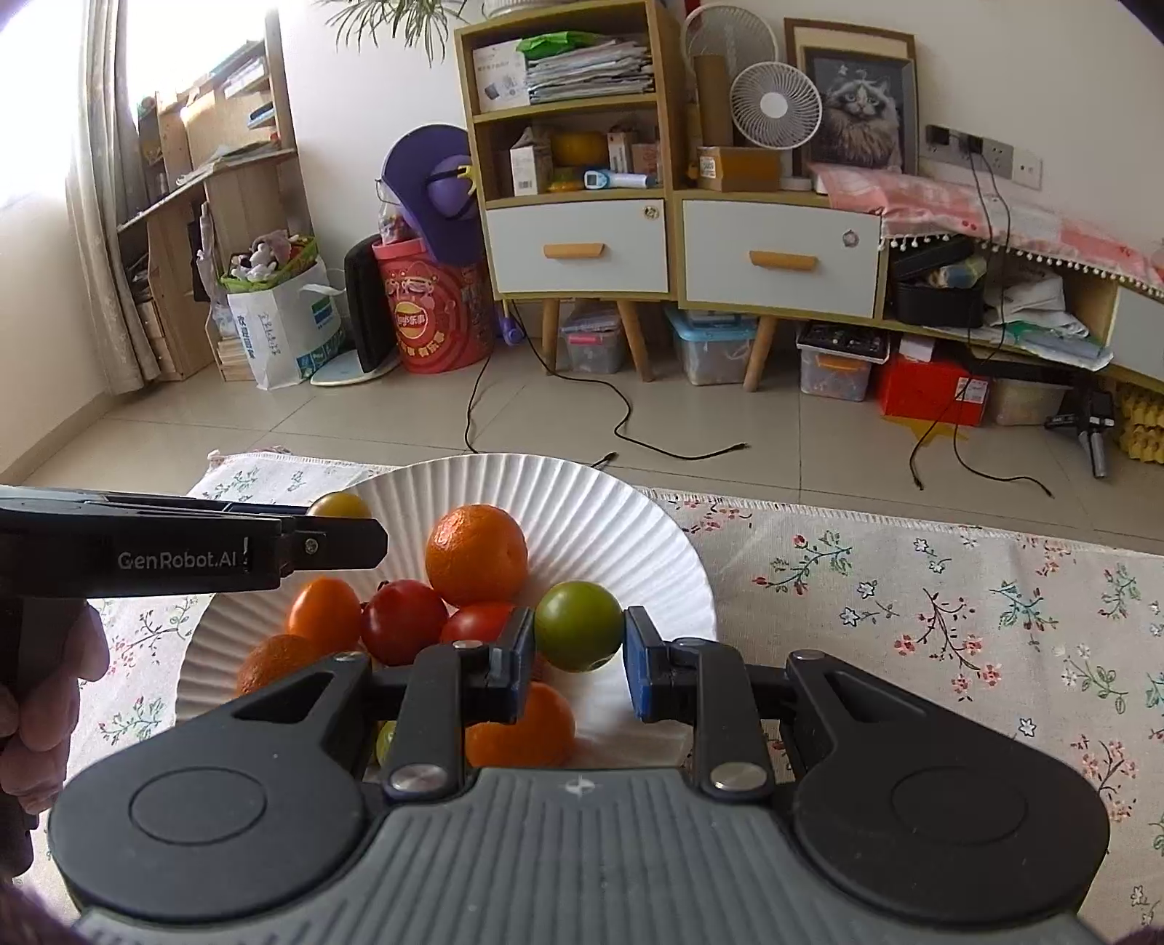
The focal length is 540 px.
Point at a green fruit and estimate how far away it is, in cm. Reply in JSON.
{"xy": [580, 615], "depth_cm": 12.6}
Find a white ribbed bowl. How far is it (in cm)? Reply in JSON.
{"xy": [588, 526], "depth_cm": 22.3}
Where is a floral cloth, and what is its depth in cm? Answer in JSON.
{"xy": [996, 605], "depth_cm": 19.3}
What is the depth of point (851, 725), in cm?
6.3
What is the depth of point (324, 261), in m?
1.433
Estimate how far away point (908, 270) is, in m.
0.748
